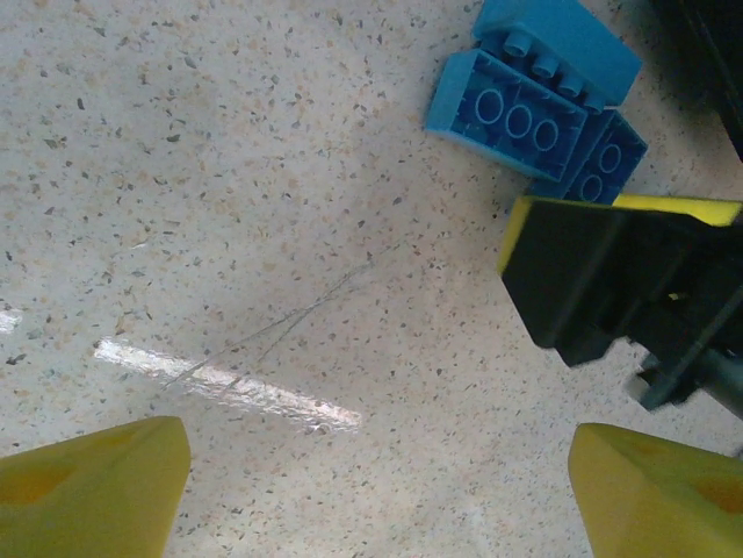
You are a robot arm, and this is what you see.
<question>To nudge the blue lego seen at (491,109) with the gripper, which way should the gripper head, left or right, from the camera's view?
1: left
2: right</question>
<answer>2</answer>
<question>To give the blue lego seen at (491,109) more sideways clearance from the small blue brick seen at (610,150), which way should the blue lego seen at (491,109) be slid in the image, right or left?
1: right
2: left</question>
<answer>2</answer>
